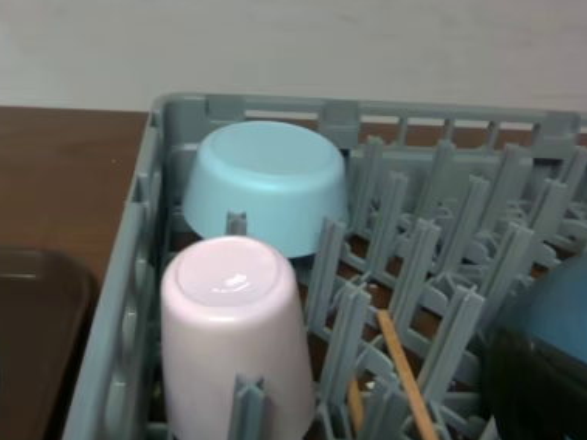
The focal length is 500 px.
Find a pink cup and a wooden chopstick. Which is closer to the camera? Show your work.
Pink cup: pixel (231, 312), depth ≈ 19.3 cm
Wooden chopstick: pixel (422, 415), depth ≈ 25.0 cm
Comparison: 19.3 < 25.0
Closer: pink cup
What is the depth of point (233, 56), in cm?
58.7
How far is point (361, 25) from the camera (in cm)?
57.2
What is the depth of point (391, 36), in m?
0.580
